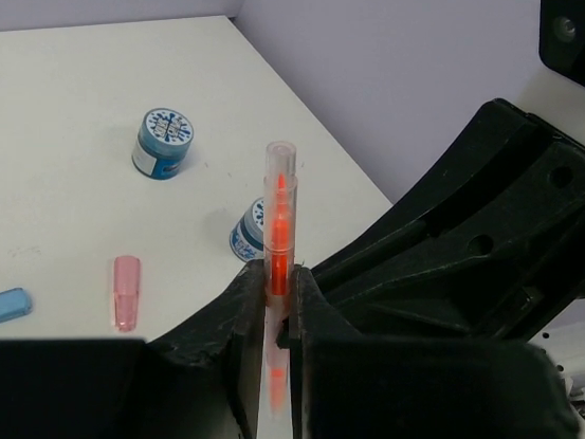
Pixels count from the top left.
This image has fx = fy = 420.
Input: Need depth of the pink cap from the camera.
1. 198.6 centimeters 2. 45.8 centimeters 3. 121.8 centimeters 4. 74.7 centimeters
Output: 2
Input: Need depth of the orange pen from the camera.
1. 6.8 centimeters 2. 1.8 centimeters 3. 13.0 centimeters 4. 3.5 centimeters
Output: 3
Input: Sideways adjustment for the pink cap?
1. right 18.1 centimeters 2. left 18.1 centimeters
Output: 2
